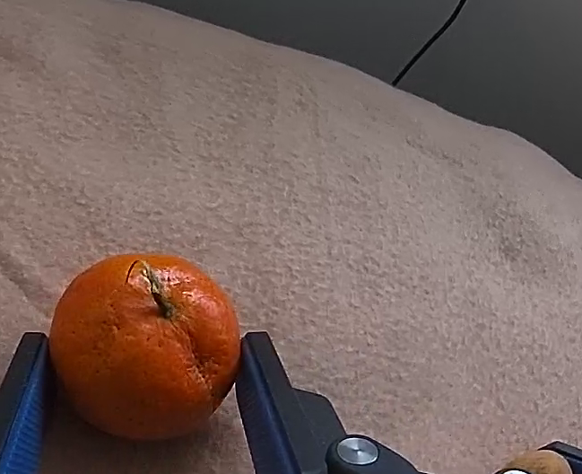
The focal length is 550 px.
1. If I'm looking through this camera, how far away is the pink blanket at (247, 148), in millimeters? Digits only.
183
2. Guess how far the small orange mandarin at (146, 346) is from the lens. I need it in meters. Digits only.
0.098
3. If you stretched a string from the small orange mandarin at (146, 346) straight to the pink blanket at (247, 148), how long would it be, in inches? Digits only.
3.9
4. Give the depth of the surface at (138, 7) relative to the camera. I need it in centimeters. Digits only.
21.0
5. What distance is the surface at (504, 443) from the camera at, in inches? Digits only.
6.2
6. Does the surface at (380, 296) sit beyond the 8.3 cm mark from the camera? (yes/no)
Yes.
